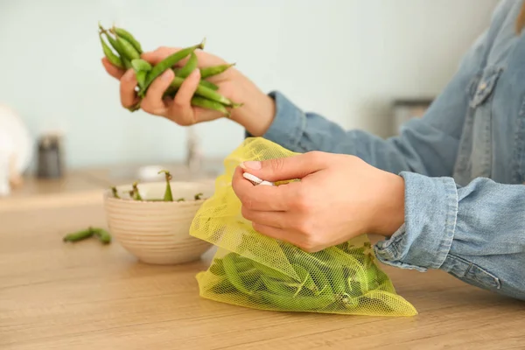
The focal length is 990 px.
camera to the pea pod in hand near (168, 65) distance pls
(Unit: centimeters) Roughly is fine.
109 centimeters
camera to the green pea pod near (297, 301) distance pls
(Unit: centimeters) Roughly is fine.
82 centimeters
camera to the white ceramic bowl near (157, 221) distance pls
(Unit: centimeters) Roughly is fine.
95 centimeters
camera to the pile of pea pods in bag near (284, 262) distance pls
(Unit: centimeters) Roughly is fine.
82 centimeters
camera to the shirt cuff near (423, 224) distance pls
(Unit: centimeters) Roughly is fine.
82 centimeters
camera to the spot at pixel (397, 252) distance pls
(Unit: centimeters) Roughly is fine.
83 centimeters
